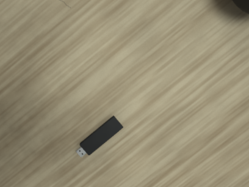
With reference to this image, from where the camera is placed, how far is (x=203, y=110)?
0.792 feet

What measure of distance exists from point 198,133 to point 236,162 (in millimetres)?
48

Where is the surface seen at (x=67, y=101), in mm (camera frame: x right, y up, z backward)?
(-52, -7, -229)

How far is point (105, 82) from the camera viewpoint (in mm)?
230

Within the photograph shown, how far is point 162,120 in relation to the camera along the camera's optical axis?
23.9cm

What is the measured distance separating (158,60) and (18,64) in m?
0.124

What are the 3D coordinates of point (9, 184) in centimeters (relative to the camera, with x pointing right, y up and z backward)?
(-10.8, -8.5, -23.1)

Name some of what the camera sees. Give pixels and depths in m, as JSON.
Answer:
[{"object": "plug", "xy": [99, 137], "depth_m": 0.229}]

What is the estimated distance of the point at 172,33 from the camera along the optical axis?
0.760ft

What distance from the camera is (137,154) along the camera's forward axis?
240 mm

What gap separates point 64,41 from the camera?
0.223 metres

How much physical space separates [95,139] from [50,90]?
0.060m

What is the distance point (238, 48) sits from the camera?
23.8 cm

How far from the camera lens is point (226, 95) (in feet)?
0.793
